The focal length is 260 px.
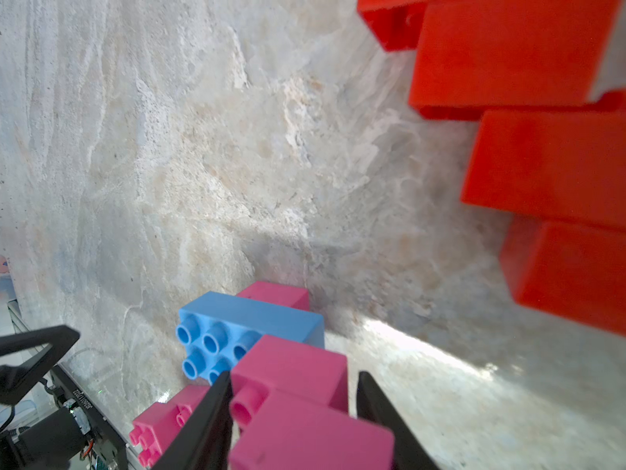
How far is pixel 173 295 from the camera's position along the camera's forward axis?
18.9 centimetres

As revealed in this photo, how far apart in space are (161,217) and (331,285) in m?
0.13

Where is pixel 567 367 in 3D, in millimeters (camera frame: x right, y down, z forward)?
(81, 39, 89)

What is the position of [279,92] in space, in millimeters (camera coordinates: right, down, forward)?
(-15, -58, 114)

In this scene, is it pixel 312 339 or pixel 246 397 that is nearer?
pixel 246 397

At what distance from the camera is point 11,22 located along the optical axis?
0.713 ft

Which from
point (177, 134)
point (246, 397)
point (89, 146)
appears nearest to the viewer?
point (246, 397)

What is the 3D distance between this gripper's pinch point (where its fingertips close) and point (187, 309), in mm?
59

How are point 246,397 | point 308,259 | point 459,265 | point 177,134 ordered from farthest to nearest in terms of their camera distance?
point 177,134, point 308,259, point 459,265, point 246,397

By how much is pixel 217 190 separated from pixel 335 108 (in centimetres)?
7.7

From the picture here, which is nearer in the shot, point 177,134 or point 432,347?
point 432,347

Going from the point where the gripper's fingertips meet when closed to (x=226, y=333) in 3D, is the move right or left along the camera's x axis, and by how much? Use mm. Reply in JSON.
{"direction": "left", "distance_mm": 32}

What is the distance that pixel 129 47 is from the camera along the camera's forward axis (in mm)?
153

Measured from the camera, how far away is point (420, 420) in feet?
0.38

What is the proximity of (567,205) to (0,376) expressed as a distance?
30.5cm

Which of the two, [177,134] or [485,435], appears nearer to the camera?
[485,435]

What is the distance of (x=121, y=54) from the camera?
15.8 centimetres

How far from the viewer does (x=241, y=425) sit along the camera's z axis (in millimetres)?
75

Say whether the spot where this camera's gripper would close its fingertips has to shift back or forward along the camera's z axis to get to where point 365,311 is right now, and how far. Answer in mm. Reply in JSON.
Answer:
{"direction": "forward", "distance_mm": 23}

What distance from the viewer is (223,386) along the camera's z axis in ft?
0.27

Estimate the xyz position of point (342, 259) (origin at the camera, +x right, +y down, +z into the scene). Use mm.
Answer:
(13, 10, 117)

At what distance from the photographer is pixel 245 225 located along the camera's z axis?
0.459ft

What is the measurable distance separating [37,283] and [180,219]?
1.192 ft

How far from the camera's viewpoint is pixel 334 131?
10.6 centimetres

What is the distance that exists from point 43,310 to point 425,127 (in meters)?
0.53

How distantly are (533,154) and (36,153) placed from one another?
1.261 feet

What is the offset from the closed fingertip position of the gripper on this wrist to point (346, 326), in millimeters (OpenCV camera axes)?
(19, -11, 29)
